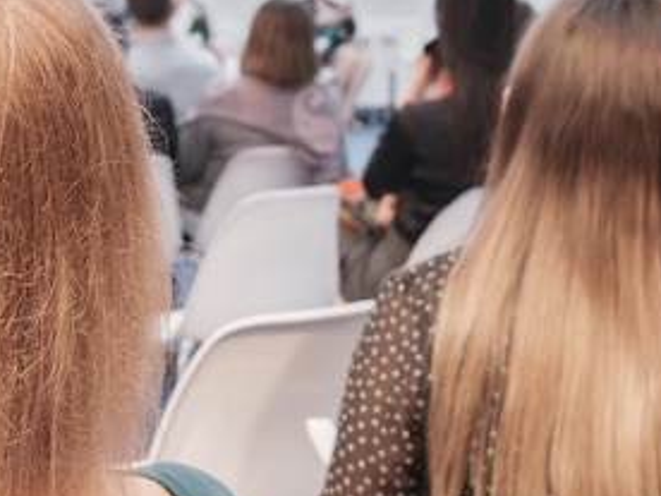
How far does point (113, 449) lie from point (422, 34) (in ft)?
32.7

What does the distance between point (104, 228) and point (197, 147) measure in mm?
3499

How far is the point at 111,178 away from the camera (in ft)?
2.49

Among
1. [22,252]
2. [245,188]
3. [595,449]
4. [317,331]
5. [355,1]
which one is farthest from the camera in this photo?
[355,1]

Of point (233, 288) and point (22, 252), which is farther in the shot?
point (233, 288)

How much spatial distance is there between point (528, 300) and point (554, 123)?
0.66 feet

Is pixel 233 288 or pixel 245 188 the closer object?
pixel 233 288

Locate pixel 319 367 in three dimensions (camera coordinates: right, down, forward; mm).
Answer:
(-16, 179, 1870)

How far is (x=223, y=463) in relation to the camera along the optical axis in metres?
1.88

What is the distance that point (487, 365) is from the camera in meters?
1.31

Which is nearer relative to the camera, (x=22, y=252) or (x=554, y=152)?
(x=22, y=252)

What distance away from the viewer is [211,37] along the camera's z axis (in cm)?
950

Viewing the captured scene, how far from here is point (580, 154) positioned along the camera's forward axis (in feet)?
4.52

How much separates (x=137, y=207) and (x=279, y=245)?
2436mm

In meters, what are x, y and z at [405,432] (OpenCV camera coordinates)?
(0.08, 0.19, 1.32)

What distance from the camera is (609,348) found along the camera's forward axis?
4.29 feet

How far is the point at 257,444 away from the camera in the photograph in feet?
6.24

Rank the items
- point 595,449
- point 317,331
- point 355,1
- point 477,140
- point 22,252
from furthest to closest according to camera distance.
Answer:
point 355,1 → point 477,140 → point 317,331 → point 595,449 → point 22,252

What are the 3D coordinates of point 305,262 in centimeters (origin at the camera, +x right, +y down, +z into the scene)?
(-7, 4, 331)

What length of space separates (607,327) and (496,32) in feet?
6.70

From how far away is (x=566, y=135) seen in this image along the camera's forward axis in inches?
54.3

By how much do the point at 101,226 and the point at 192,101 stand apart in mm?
4146

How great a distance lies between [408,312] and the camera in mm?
1359
